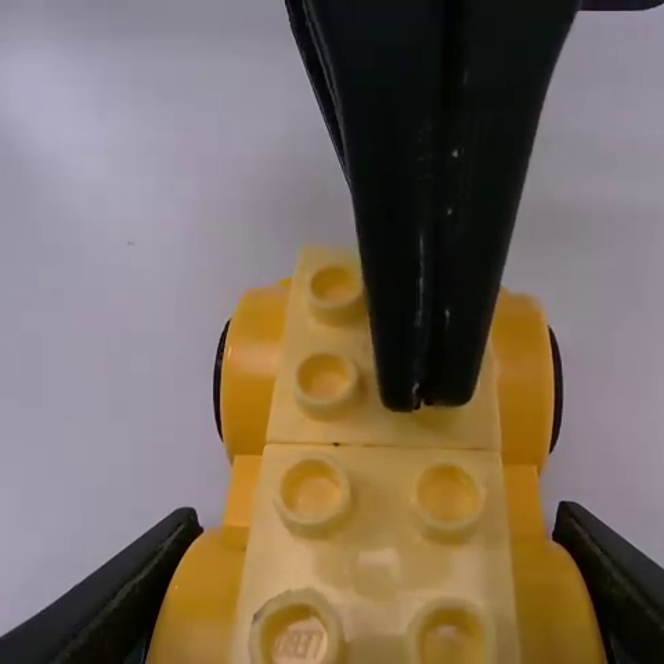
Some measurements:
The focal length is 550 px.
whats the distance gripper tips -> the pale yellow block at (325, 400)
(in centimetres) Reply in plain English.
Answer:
Measured at the fingertips, my distance to the pale yellow block at (325, 400) is 3.7 cm.
